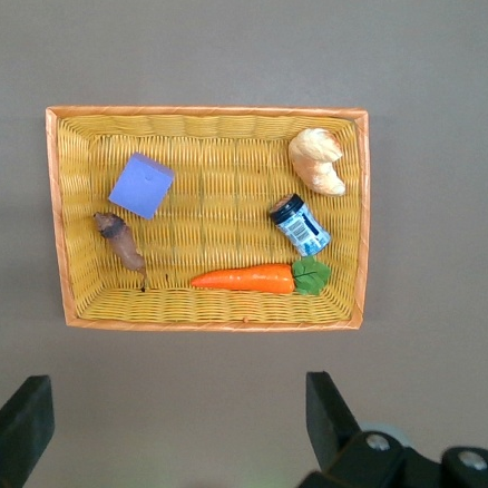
sideways + vertical offset from gripper axis to the purple block
0.069 m left; 0.059 m up
how much further does the gripper need to advance to be level with the purple block
approximately 0.381 m
